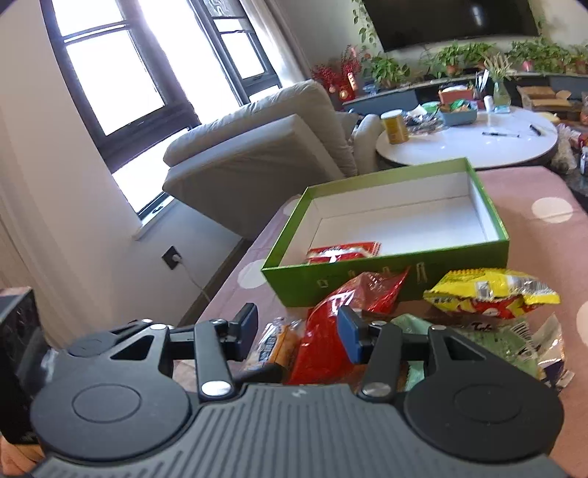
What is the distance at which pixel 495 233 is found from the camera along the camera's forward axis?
0.228 meters

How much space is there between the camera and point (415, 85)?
1827 mm

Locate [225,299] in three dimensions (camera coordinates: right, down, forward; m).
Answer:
(-0.113, 0.086, 0.418)

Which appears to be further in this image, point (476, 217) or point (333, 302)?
point (476, 217)

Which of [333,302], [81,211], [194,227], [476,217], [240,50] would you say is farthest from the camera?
[240,50]

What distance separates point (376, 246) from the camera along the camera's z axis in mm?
350

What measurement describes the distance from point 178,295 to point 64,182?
70.8cm

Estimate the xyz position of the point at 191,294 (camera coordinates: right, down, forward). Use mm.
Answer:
(-498, 233, 1214)

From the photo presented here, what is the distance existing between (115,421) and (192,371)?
1.063 feet

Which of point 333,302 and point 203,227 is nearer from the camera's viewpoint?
point 333,302

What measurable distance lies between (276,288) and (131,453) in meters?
0.297

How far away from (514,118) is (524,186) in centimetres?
74.6

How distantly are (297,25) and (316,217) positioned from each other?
246.4 cm

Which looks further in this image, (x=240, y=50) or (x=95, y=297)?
(x=240, y=50)

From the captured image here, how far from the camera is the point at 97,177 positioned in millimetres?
843

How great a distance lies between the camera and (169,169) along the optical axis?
82.7cm

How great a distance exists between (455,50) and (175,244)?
2.446 metres

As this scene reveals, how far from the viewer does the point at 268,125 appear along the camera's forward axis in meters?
0.609

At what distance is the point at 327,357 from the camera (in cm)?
22.2

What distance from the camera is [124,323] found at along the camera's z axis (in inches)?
35.65

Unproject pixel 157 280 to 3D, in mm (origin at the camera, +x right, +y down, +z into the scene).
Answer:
(-602, 153, 1069)

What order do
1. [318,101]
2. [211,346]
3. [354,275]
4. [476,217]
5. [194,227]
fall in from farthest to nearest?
[194,227] > [318,101] > [476,217] > [354,275] > [211,346]

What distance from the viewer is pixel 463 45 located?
4.895ft
